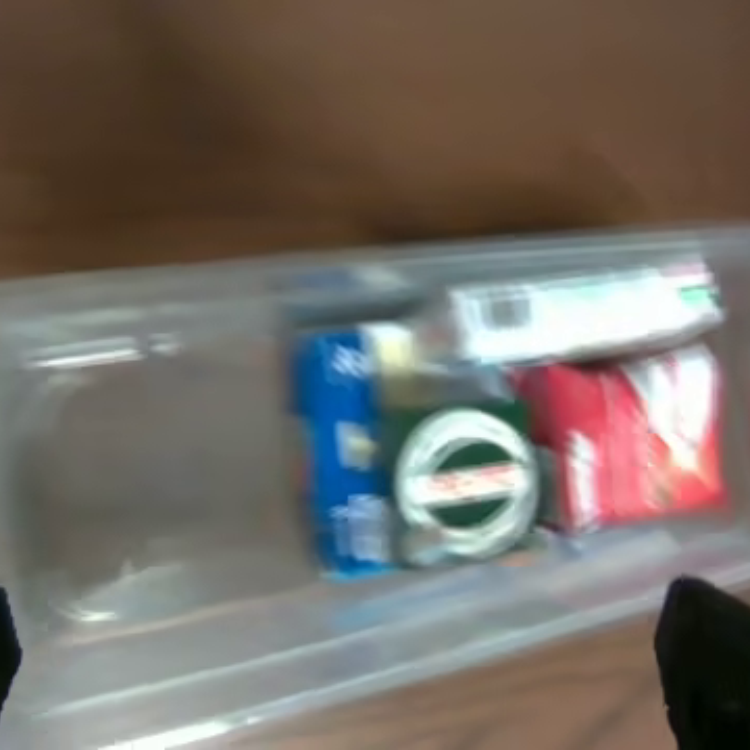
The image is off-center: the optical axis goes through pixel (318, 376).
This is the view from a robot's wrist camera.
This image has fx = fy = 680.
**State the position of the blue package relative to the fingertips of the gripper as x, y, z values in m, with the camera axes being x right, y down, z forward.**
(0.006, -0.004, 0.179)

